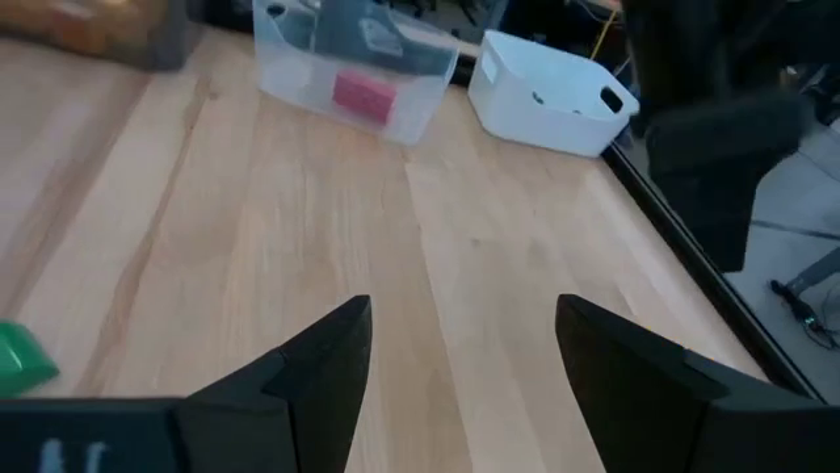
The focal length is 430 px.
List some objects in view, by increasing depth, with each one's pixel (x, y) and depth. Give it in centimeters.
- green object: [24, 365]; 17.5 cm
- white plastic basket: [289, 71]; 38.3 cm
- pink block: [357, 92]; 38.8 cm
- white plastic basket: [528, 92]; 44.9 cm
- clear plastic bin: [365, 65]; 51.3 cm

